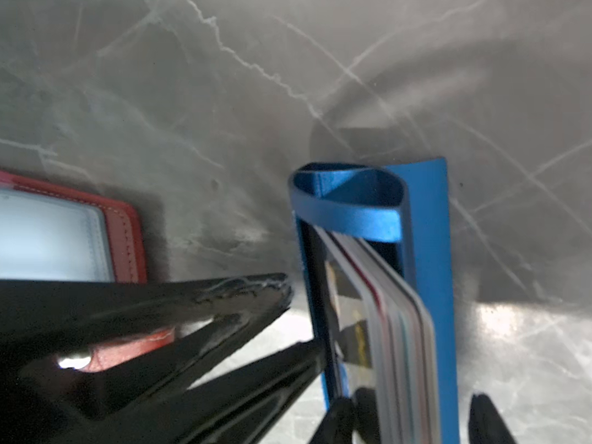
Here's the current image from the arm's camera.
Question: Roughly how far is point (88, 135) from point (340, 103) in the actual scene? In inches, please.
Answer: Close to 4.1 inches.

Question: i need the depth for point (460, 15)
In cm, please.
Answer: It's about 8.9 centimeters away.

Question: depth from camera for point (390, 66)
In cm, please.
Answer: It's 10.2 centimeters away.

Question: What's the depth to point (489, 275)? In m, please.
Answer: Point (489, 275) sits about 0.106 meters away.

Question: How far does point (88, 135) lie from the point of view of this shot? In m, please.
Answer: 0.166 meters or so.

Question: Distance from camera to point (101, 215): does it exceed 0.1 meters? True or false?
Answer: True

